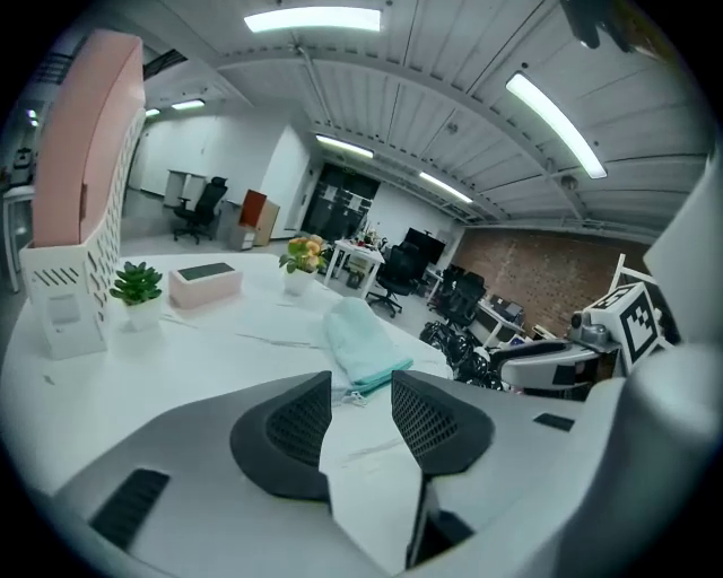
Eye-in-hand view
The surface at (382, 199) — depth?
Answer: approximately 14.8 ft
For this image, determine the depth of the surface at (477, 192).
Answer: approximately 10.2 ft
From where this photo was taken, how far away is the surface at (403, 137)?
Answer: approximately 8.0 ft
